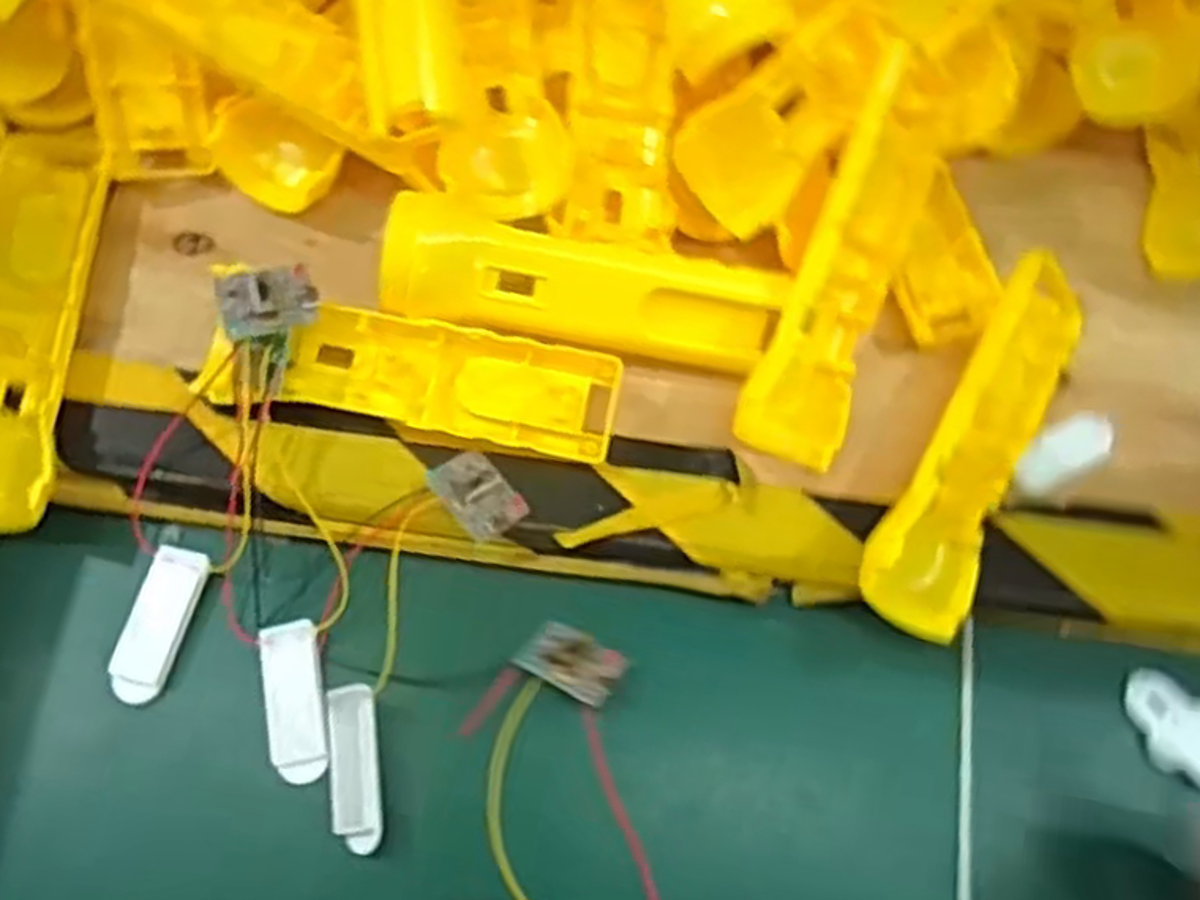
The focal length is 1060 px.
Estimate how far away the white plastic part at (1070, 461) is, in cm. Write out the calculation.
Opposite edges: (1012, 486), (1113, 425)
Actual size ≈ 4.9 cm
Size in the image = √((1113 − 1012)² + (486 − 425)²) = 118 px
Depth = focal length × actual size ÷ size in the image = 1060 × 4.9 ÷ 118 = 44.0 cm
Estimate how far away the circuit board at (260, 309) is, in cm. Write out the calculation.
Opposite edges: (216, 303), (319, 303)
Actual size ≈ 3.9 cm
Size in the image = 319 − 216 = 103 px
Depth = focal length × actual size ÷ size in the image = 1060 × 3.9 ÷ 103 = 40.1 cm
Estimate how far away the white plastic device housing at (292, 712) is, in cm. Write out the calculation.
Opposite edges: (287, 622), (302, 785)
Actual size ≈ 6.1 cm
Size in the image = √((302 − 287)² + (785 − 622)²) = 164 px
Depth = focal length × actual size ÷ size in the image = 1060 × 6.1 ÷ 164 = 39.4 cm
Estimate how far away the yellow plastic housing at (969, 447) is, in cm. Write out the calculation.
Opposite edges: (1048, 255), (897, 630)
Actual size ≈ 16.0 cm
Size in the image = √((1048 − 897)² + (630 − 255)²) = 404 px
Depth = focal length × actual size ÷ size in the image = 1060 × 16.0 ÷ 404 = 42.0 cm
